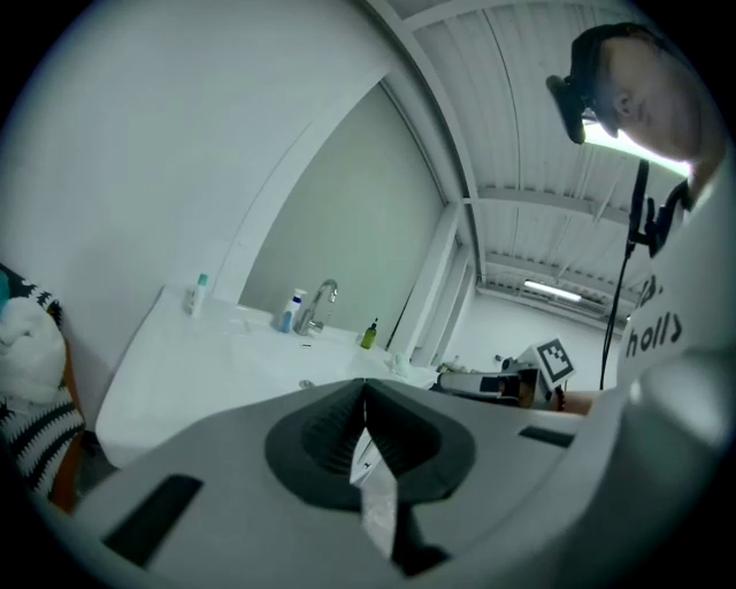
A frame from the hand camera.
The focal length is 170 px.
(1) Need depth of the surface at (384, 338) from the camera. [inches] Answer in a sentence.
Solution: Relative to the camera, the surface at (384, 338) sits at a depth of 70.0 in.
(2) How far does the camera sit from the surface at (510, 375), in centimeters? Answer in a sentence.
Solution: The estimated depth of the surface at (510, 375) from the camera is 16.9 cm.
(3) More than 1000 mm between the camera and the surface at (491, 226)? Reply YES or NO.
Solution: YES.
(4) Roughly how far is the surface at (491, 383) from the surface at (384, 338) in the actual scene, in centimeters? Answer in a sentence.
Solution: The surface at (491, 383) and the surface at (384, 338) are 164.4 cm apart.
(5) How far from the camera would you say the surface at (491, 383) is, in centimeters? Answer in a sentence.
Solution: The surface at (491, 383) is at a depth of 17.2 cm.
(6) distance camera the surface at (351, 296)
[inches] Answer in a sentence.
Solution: The depth of the surface at (351, 296) is 47.6 in.
